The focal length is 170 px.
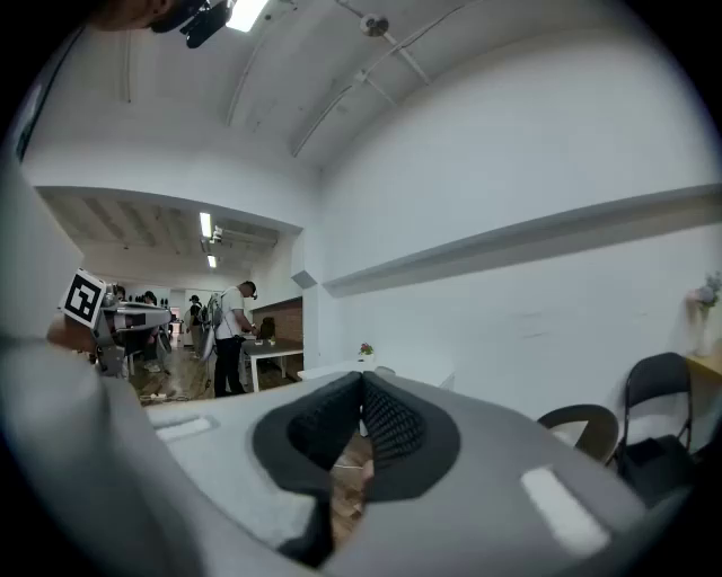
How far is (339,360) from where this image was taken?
1735mm

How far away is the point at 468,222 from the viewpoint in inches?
30.68

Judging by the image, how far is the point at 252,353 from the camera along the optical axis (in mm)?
1757

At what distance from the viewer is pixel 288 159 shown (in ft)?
6.09

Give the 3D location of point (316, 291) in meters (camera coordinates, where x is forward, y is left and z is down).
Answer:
(1.844, 0.498, 0.052)

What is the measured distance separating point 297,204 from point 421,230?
157.0 centimetres

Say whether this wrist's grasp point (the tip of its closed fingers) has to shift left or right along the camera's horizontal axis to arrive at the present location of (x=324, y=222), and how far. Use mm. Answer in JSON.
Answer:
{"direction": "left", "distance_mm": 432}

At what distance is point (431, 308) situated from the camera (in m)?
1.08

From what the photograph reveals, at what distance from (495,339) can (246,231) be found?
192.71 inches

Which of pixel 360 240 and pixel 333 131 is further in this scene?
pixel 333 131

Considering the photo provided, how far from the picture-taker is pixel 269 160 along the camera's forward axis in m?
1.68

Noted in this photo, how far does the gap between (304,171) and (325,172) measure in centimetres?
29.9

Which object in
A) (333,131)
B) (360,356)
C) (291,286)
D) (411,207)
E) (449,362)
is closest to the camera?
(449,362)

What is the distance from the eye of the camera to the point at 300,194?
1.91 meters

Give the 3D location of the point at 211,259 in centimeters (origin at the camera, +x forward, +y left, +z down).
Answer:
(448.2, 490.9, -88.3)

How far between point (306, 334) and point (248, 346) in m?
0.99

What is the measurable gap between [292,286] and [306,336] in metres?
1.01

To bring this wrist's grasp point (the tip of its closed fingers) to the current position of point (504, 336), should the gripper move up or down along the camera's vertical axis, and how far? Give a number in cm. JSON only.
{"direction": "down", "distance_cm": 21.4}

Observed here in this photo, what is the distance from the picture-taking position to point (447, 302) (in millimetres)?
1003

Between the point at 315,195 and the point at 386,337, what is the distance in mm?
1953

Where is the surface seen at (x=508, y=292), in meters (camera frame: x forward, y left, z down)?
(0.748, -0.787, 0.031)

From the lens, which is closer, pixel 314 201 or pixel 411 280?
pixel 411 280

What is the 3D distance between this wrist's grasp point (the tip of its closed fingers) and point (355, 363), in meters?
1.33

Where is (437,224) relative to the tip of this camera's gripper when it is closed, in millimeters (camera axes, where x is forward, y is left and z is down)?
(809, -449, -415)

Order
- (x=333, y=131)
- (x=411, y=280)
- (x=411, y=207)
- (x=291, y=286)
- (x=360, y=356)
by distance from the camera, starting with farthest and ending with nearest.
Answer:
1. (x=291, y=286)
2. (x=333, y=131)
3. (x=360, y=356)
4. (x=411, y=280)
5. (x=411, y=207)

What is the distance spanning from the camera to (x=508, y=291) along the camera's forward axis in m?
0.75

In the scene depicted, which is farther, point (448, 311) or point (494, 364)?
point (448, 311)
